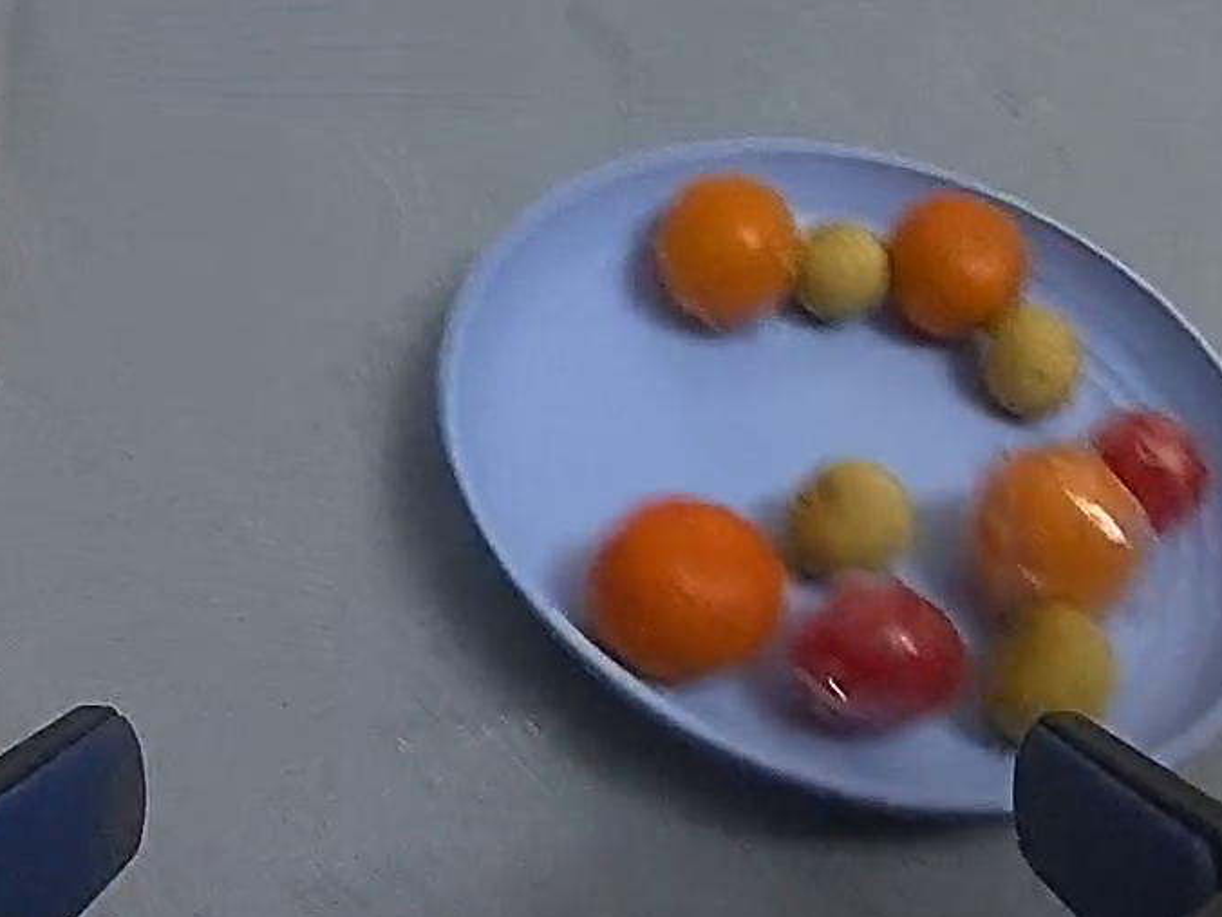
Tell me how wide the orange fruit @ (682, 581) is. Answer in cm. Somewhere near 3.7 centimeters.
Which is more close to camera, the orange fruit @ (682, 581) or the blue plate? The orange fruit is closest.
